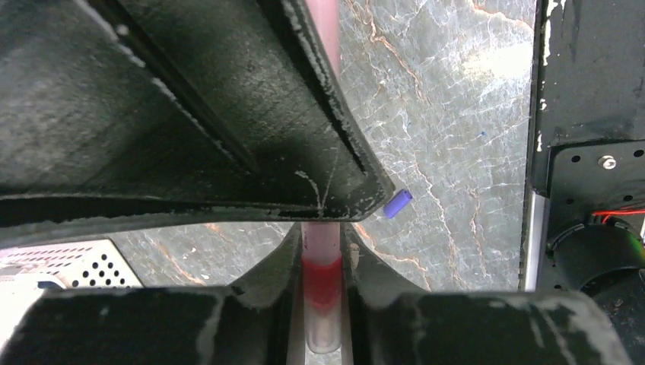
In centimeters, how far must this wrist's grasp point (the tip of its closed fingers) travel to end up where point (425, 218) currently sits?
20.2

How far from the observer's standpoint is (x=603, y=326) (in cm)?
3.3

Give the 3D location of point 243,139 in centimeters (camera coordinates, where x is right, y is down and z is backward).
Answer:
(-1.7, -0.9, -6.7)

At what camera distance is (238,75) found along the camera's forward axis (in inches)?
2.39

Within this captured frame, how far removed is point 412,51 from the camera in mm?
252

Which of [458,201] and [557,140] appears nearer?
[557,140]

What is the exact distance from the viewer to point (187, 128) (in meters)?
0.060

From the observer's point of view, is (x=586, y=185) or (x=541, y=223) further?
(x=541, y=223)

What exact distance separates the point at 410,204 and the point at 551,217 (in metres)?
0.123

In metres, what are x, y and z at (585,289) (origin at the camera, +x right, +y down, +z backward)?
(0.195, 0.080, -0.246)

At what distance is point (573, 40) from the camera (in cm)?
22.6

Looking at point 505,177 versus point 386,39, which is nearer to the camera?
point 386,39

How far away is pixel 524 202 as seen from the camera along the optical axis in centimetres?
29.5

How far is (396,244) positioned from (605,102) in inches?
8.30

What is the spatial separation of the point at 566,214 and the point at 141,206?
1.080ft

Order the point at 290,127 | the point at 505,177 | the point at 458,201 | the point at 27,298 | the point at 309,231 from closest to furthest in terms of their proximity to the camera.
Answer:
the point at 290,127 → the point at 309,231 → the point at 505,177 → the point at 458,201 → the point at 27,298

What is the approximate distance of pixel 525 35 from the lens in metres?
0.231

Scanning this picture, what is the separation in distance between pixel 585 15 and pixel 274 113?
25.6 cm

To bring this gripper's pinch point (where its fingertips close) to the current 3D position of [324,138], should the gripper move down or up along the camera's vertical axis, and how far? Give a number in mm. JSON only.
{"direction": "up", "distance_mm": 29}

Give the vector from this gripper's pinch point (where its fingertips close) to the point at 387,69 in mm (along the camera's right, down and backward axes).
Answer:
(50, -110, -114)

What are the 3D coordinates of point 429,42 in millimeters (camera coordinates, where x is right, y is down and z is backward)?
(77, -106, -247)

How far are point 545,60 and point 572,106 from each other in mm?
42

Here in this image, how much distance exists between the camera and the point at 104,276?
427 mm

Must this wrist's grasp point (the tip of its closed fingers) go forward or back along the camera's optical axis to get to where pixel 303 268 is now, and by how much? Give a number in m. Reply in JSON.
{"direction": "back", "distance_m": 0.049}

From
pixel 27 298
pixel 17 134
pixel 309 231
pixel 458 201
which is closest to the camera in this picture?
pixel 17 134

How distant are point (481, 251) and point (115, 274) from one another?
462 mm

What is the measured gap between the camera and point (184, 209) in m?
0.065
